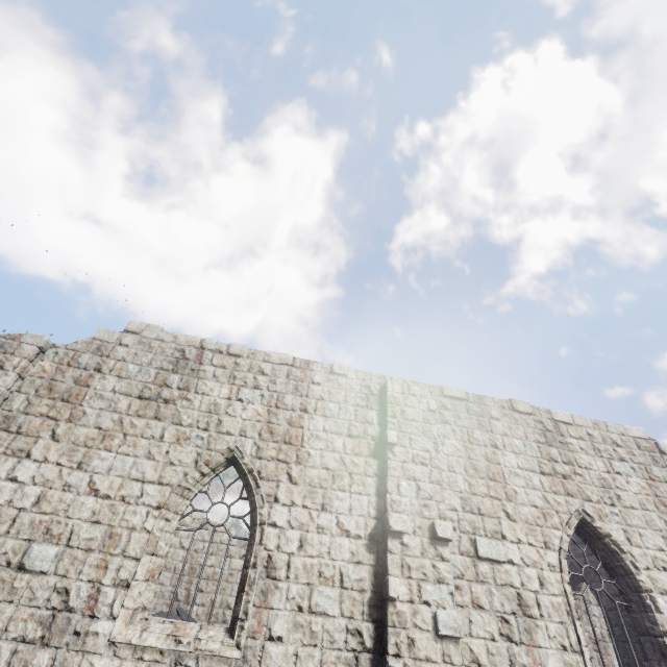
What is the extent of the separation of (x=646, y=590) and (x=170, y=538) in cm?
1000

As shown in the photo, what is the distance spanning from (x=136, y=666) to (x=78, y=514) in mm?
2679

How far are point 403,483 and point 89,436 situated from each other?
22.4 feet

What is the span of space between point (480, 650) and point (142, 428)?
7.86m

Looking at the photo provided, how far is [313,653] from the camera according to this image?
5609mm

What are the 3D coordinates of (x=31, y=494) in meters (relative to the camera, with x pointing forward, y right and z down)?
(6.27, -5.67, 3.03)

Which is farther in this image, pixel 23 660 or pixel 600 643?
pixel 600 643

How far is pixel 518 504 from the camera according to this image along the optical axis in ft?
25.5

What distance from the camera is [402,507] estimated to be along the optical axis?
23.0 ft

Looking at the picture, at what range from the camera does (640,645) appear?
23.0 ft

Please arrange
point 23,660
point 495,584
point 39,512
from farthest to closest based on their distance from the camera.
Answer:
point 495,584 → point 39,512 → point 23,660

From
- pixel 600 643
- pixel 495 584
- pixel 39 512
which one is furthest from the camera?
pixel 600 643

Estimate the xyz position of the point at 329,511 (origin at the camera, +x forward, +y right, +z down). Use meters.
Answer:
(6.98, -0.08, 3.72)

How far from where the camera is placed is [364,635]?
230 inches

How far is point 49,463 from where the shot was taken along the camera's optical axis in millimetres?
6621

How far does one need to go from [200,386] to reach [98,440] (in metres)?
2.27

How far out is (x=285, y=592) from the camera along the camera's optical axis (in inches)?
239

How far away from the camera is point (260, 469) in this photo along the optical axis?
7.25 meters

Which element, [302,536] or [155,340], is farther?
[155,340]

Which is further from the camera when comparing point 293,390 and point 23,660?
point 293,390

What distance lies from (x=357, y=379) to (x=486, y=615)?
543cm

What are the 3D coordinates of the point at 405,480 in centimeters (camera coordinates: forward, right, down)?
(736, 160, 326)

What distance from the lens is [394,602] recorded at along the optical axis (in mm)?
5953
